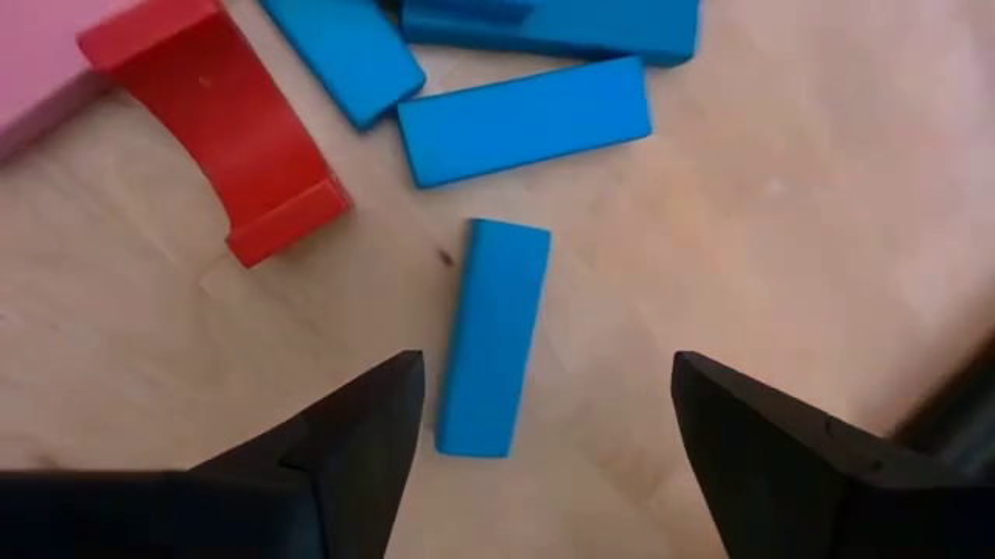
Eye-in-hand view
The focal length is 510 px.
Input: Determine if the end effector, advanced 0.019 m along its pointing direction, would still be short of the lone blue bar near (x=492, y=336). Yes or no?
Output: yes
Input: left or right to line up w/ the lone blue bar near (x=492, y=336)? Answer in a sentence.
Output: The lone blue bar near (x=492, y=336) lies to the gripper's left.
